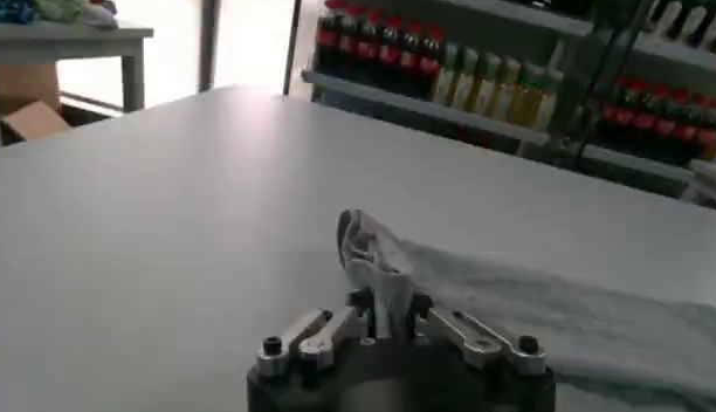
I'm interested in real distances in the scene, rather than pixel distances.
Euclidean distance the spot at pixel [234, 119] to the spot at pixel [562, 56] = 1235 millimeters
camera-to-spot at pixel [234, 119] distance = 402 millimeters
nearest to cam (the spot at pixel [404, 193]|the spot at pixel [670, 159]) = The spot at pixel [404, 193]
true distance the spot at pixel [670, 159] to the spot at pixel [125, 261] = 1557 millimeters
nearer the camera, the spot at pixel [562, 56] or the spot at pixel [155, 246] = The spot at pixel [155, 246]
